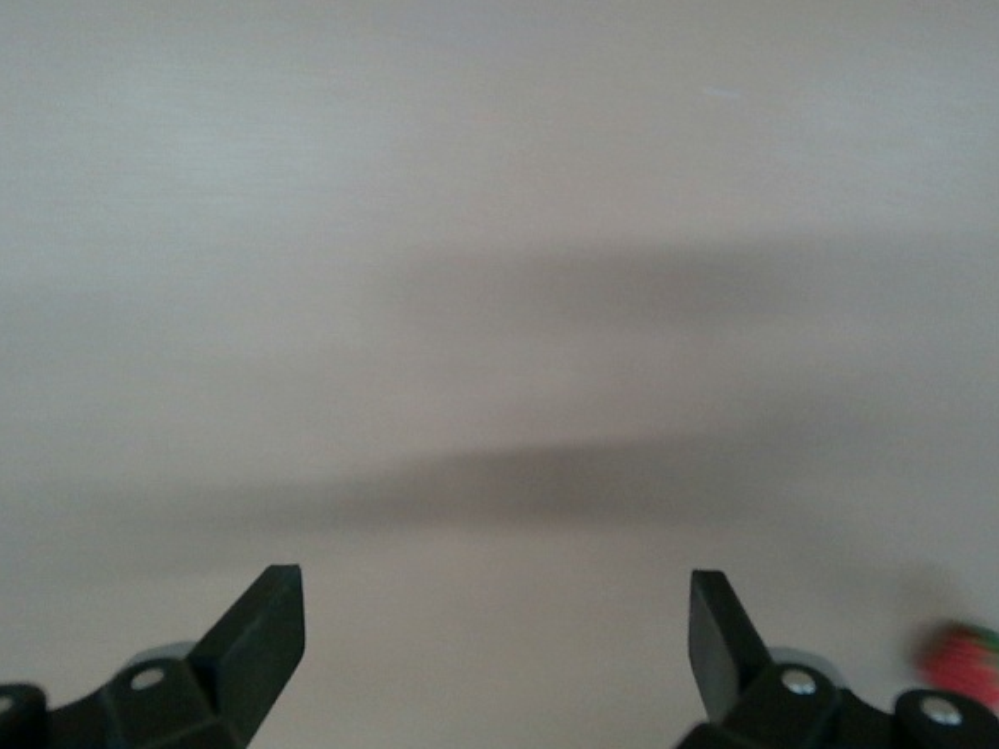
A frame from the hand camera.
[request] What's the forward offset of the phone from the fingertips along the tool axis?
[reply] Phone not visible.
